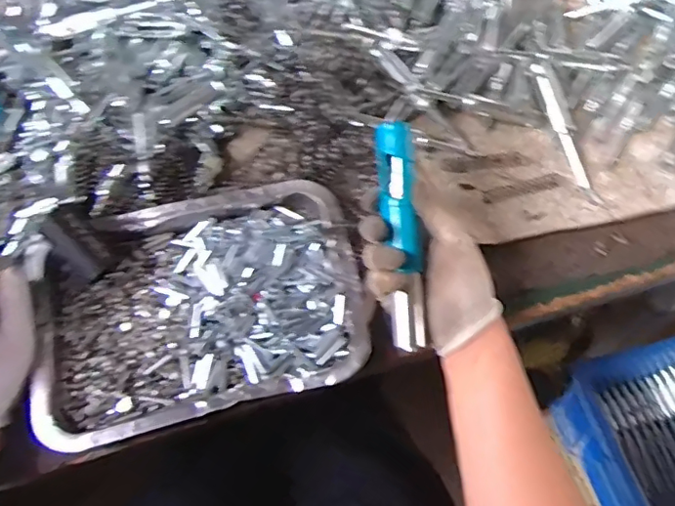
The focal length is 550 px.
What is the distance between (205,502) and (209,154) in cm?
38.2

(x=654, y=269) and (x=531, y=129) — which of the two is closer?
(x=654, y=269)

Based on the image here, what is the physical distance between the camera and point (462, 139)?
1.789 ft

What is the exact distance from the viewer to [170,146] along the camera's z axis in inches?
21.39

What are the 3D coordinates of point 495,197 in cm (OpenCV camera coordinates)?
(15.1, -5.3, 51.9)

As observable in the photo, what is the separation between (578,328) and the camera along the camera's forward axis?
859 millimetres

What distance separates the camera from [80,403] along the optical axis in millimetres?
451

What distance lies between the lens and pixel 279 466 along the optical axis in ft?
2.21

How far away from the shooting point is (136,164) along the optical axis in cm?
52.7

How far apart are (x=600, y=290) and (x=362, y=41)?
0.33m

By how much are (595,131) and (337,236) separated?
0.28 m

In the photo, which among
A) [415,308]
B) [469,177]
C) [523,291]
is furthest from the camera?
[469,177]

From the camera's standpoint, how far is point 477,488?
1.327 feet

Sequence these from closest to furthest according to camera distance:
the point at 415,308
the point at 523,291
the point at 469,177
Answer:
the point at 415,308, the point at 523,291, the point at 469,177

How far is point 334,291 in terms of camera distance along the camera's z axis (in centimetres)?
46.8

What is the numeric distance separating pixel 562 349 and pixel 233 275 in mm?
608

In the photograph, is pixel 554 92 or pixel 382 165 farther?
pixel 554 92

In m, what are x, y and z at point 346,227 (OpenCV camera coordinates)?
(0.008, -0.023, 0.490)

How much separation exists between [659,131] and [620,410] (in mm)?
363

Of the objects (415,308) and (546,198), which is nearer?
(415,308)

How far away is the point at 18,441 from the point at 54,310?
102 millimetres

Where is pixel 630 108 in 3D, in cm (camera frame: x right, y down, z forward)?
(29.9, -14.7, 54.4)

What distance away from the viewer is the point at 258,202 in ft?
1.64
